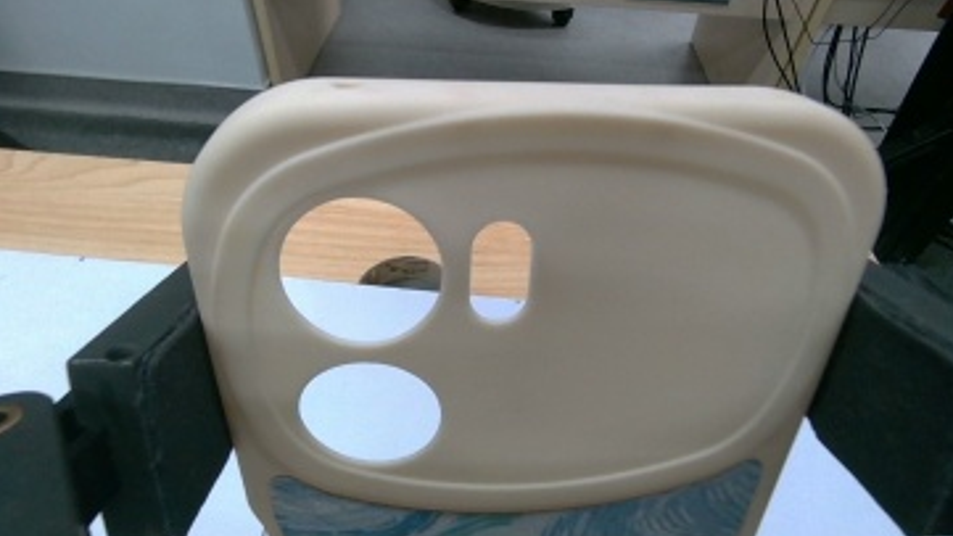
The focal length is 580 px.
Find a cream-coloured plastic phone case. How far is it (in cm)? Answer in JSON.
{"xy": [537, 307], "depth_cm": 7.1}
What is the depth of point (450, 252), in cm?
6.8
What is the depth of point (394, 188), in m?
0.065
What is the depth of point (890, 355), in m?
0.068
